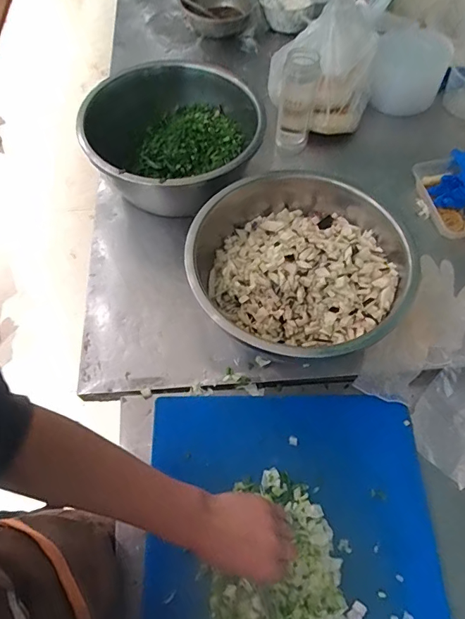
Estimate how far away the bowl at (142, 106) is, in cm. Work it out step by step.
Edges: (76, 134), (264, 134)
Physical span ≈ 33.7 cm
Span in pixels = 264 − 76 = 188 px
Focal length ≈ 430 px
Depth = focal length × physical span ÷ span in pixels = 430 × 33.7 ÷ 188 = 77.1 cm
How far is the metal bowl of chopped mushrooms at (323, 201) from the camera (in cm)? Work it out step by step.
Edges: (183, 264), (419, 264)
Physical span ≈ 35.8 cm
Span in pixels = 419 − 183 = 236 px
Depth = focal length × physical span ÷ span in pixels = 430 × 35.8 ÷ 236 = 65.2 cm
